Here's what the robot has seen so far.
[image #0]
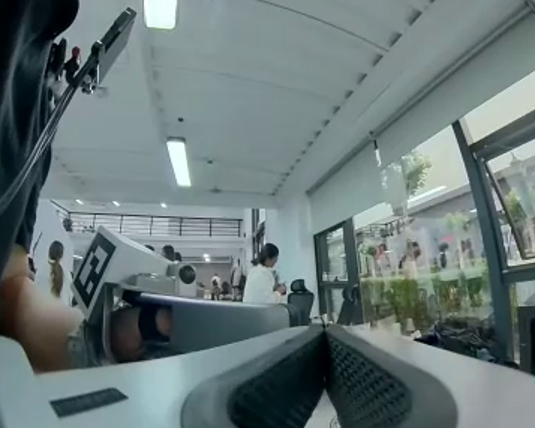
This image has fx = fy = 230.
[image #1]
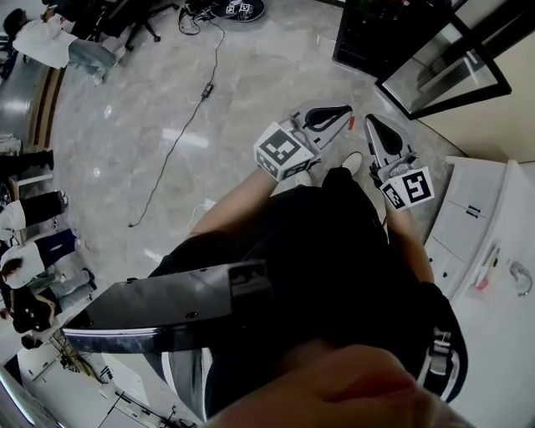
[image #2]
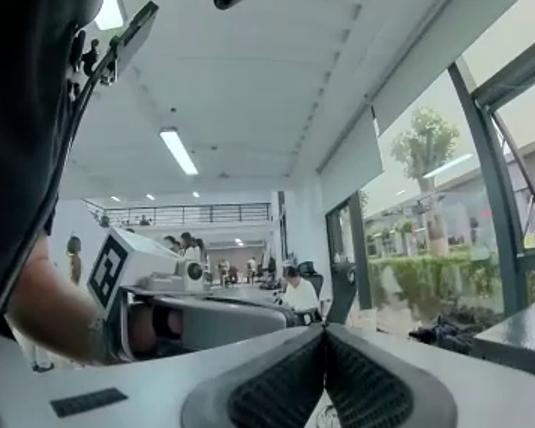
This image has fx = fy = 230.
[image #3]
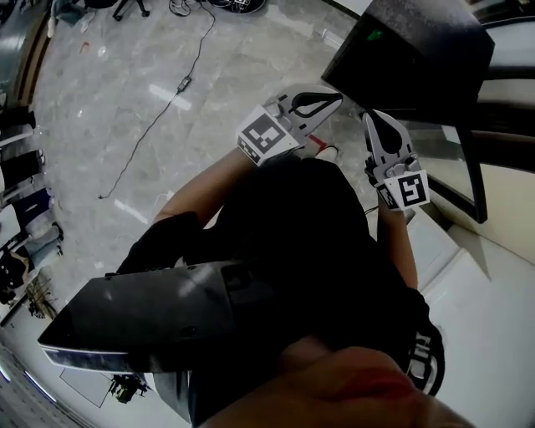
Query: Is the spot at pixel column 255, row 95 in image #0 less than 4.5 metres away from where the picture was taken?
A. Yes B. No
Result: A. Yes
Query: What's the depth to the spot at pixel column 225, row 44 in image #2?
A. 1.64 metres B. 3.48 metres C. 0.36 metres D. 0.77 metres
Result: A. 1.64 metres
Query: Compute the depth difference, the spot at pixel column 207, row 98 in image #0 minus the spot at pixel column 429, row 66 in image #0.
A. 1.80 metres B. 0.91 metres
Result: B. 0.91 metres
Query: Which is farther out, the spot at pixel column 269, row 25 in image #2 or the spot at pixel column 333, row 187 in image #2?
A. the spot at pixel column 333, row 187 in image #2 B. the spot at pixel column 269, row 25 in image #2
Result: A. the spot at pixel column 333, row 187 in image #2
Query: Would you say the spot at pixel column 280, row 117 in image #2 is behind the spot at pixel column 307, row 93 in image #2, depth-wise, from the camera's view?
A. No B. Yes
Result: B. Yes
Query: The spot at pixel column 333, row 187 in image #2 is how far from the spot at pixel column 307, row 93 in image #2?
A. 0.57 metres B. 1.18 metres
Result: B. 1.18 metres
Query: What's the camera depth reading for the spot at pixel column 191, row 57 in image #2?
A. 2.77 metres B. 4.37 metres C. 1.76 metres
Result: C. 1.76 metres
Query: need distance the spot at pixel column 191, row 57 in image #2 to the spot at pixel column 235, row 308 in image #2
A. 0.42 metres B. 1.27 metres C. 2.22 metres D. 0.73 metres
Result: C. 2.22 metres
